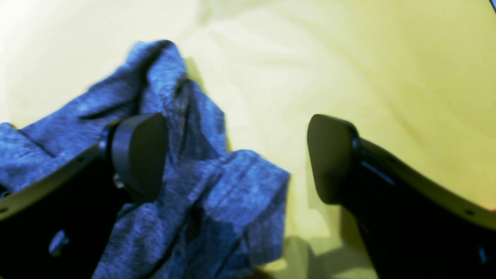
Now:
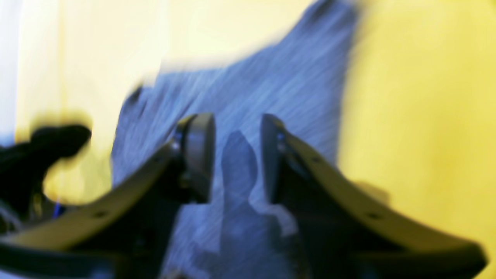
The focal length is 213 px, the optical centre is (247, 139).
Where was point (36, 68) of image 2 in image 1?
out of view
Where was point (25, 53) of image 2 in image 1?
out of view
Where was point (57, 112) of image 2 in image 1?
out of view
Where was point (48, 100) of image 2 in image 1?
out of view
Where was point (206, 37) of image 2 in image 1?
out of view
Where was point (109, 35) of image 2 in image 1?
out of view
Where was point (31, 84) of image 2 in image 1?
out of view
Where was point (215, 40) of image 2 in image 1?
out of view
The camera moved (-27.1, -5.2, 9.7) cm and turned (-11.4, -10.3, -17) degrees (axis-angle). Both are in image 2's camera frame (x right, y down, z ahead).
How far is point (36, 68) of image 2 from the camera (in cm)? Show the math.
Match in image 1: out of view, so can't triangulate
Estimated depth: about 39.6 cm
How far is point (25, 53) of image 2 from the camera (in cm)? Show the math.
Match in image 1: out of view, so can't triangulate
Estimated depth: about 41.5 cm
